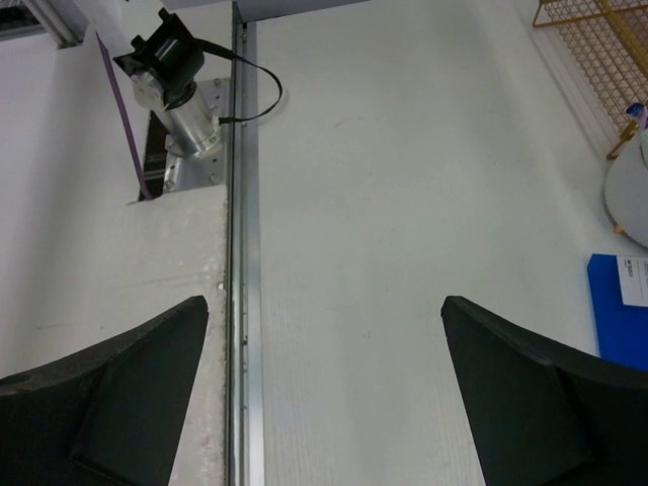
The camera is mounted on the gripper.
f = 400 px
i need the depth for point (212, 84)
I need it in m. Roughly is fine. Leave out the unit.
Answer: 0.60
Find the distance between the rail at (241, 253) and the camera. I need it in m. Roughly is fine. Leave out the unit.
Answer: 0.48
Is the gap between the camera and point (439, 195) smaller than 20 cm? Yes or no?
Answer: no
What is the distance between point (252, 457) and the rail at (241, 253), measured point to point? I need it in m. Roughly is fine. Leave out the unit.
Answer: 0.22
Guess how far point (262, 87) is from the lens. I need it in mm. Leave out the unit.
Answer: 603
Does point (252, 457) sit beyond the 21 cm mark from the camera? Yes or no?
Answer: yes
